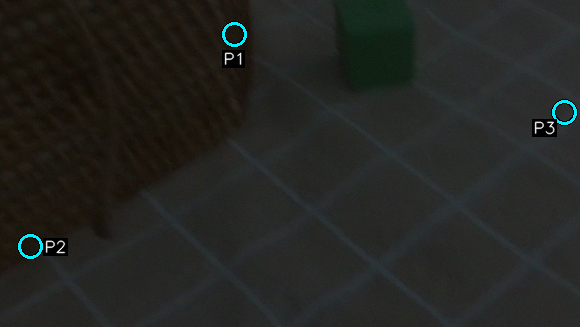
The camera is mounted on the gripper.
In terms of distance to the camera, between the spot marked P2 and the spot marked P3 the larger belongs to the spot marked P3.
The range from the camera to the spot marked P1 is 365 mm.
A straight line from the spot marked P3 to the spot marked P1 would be 167 mm long.
